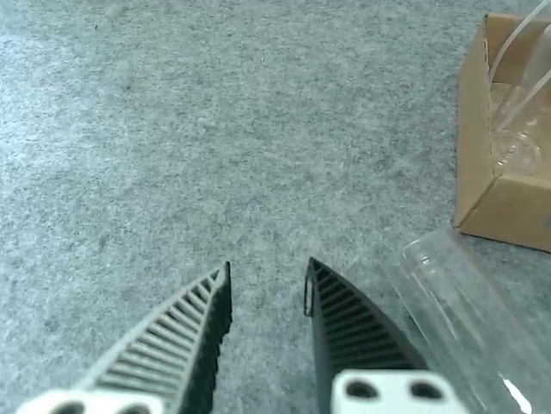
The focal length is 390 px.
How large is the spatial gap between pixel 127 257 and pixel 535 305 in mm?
206

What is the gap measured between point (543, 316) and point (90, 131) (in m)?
0.274

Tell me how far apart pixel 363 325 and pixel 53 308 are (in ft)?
0.552

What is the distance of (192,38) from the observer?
0.290 m

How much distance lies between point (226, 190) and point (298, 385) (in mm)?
109

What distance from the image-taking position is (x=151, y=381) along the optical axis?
7.7 cm

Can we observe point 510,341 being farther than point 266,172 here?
No

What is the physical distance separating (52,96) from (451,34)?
30.2cm

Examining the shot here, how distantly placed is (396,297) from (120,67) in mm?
238

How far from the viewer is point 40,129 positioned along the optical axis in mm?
253

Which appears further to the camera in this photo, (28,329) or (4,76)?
(4,76)

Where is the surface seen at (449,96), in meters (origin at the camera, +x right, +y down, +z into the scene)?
(0.122, -0.079, 0.271)

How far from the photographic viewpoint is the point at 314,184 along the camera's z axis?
0.223 metres

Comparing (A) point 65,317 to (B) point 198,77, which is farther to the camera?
(B) point 198,77

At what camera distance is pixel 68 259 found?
0.209 meters

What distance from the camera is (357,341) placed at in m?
0.090

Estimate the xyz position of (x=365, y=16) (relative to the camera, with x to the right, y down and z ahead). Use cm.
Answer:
(7.3, -15.4, 31.1)

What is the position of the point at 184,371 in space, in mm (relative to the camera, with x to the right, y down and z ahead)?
(-18, 33, 81)

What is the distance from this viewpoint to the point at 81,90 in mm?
269

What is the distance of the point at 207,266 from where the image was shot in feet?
0.667

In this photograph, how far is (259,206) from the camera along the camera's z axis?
0.714 feet
